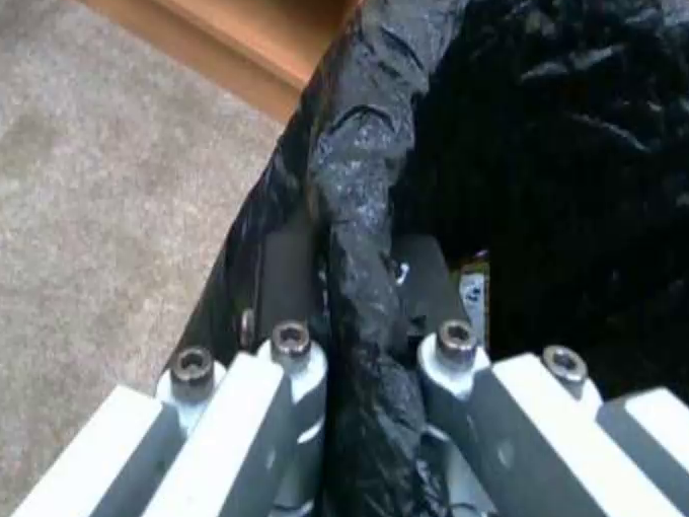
1. Camera distance of point (36, 399)? (Unit: cm)
36.2
2. If you measured straight from point (199, 176) to point (684, 60) with a ruler, what would you get? (Unit: cm)
48.2
3. Of point (34, 108) and point (135, 373), which sits deeper in the scene?
point (34, 108)
